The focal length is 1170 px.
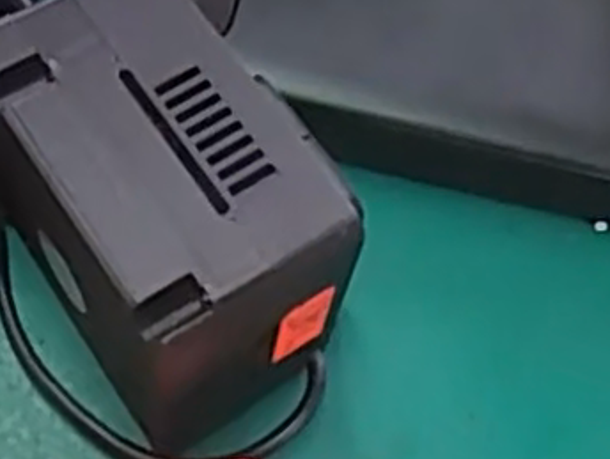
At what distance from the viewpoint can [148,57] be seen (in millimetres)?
216

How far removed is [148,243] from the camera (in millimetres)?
201

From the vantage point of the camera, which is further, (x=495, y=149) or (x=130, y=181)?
(x=495, y=149)

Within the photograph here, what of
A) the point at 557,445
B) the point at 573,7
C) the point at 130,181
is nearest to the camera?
the point at 130,181

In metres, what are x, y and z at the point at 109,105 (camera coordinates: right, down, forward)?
(-0.036, -0.023, 0.212)

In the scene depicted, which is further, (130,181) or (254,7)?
(254,7)

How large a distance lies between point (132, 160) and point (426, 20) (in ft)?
0.358

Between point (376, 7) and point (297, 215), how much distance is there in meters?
0.099

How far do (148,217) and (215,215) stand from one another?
1.2cm

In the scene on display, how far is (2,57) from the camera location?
214 mm

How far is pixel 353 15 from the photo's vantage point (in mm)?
286

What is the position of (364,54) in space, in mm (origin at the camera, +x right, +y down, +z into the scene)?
(14, -43, 283)

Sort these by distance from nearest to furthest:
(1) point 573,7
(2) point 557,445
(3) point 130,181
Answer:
(3) point 130,181, (2) point 557,445, (1) point 573,7

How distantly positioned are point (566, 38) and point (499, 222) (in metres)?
0.048

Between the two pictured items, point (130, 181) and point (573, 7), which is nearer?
point (130, 181)

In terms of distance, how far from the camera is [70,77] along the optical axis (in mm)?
213

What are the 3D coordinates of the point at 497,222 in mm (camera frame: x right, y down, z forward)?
(47, -2, 292)

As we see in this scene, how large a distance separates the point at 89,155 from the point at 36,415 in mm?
77

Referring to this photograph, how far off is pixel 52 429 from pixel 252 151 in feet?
0.287

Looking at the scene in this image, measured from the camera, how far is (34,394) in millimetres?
260

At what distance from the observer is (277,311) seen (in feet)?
0.703

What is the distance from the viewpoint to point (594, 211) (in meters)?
0.293

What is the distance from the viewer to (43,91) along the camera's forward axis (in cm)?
21.3
